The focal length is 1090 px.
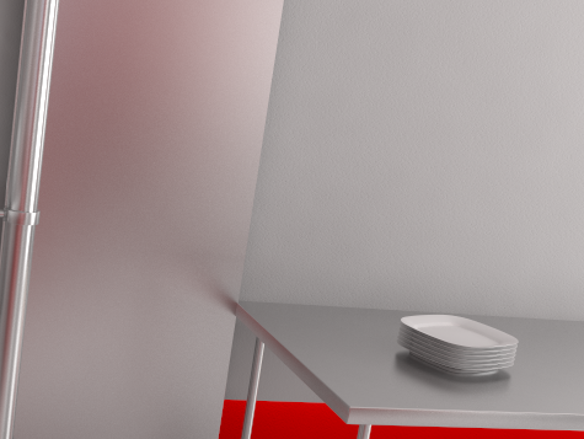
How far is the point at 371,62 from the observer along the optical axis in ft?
9.08

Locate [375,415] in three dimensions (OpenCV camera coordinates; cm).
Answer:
(16, 37, 210)

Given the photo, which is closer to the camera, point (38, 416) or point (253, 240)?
point (38, 416)

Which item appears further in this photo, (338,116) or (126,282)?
(338,116)

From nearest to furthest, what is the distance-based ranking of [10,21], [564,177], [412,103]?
[10,21] → [412,103] → [564,177]

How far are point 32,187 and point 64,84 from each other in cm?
35

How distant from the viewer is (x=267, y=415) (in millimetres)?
3221

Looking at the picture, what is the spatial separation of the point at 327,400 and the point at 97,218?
73cm

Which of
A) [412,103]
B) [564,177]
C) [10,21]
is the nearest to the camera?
[10,21]

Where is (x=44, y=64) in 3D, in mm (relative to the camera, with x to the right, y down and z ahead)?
(-492, -309, 2146)

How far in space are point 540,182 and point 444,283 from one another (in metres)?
0.37

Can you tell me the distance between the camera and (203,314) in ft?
8.78

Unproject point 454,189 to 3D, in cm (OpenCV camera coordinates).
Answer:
(42, -8, 293)

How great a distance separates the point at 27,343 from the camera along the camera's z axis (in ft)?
8.31

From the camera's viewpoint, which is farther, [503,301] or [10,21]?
[503,301]

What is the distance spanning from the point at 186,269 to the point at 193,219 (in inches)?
4.9

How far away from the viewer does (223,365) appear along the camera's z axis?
2.73 m

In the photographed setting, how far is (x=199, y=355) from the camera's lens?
2698mm

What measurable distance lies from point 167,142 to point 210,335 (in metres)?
0.50

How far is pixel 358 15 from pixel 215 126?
46cm

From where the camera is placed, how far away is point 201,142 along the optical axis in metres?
2.58

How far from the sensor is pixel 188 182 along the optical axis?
2.59 metres

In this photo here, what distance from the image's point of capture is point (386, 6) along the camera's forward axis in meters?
2.75
